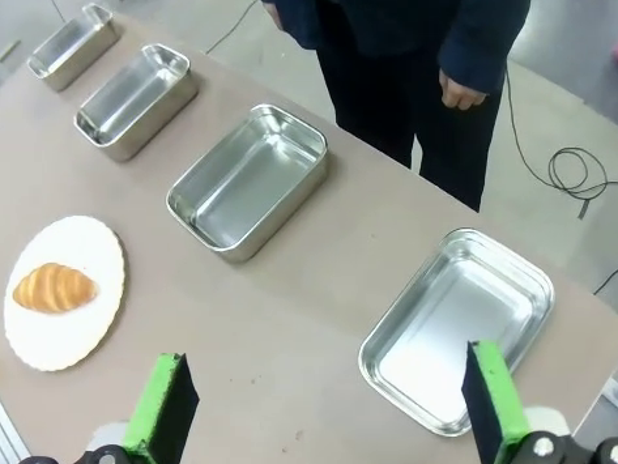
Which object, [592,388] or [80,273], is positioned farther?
[80,273]

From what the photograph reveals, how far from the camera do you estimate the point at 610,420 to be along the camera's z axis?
1.109m

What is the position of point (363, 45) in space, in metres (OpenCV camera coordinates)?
(0.081, -0.278, 0.668)

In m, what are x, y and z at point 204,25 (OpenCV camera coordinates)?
(-0.498, -1.000, 2.120)

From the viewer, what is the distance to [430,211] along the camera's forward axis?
52.4 centimetres

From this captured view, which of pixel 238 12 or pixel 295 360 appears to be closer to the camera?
pixel 295 360

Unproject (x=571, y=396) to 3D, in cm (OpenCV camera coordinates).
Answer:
(26.2, 15.9, 40.4)

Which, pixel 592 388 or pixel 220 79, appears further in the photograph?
pixel 220 79

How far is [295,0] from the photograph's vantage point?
62.5 cm

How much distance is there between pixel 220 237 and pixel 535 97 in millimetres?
1593

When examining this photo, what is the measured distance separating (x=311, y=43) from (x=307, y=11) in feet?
0.191

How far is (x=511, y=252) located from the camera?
1.484 feet

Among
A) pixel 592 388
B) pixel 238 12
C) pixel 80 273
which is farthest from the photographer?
pixel 238 12

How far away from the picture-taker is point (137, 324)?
54.6 cm

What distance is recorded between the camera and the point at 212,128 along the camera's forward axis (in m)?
0.640

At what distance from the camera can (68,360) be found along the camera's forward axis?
53.2 centimetres

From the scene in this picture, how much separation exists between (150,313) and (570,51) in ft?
6.546

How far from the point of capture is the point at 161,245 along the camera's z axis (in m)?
0.585

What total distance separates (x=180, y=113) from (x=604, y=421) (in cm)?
133.7

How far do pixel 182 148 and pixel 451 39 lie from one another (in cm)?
38.8

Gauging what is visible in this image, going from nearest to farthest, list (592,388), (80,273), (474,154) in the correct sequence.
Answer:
(592,388) < (80,273) < (474,154)

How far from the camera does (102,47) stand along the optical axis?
0.749 metres

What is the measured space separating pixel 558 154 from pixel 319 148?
51.55 inches
